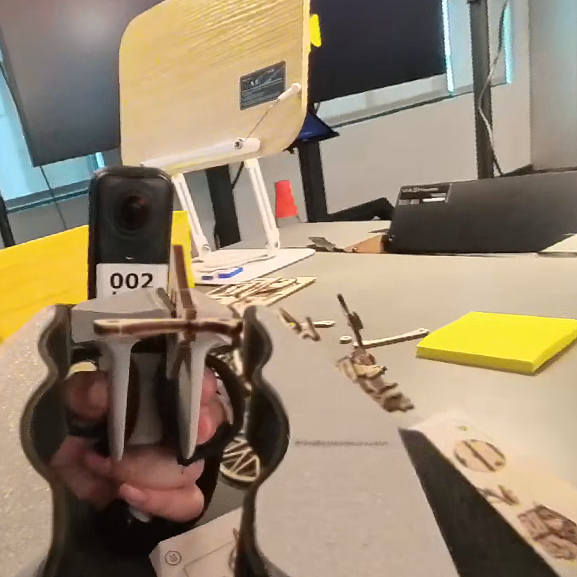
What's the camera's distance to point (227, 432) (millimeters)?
Roughly 244 mm.
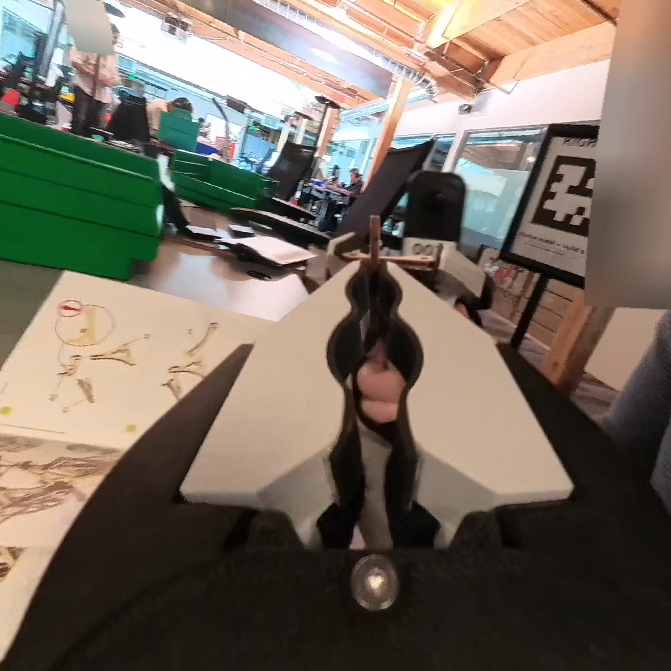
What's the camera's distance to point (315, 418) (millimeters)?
Roughly 79 mm.
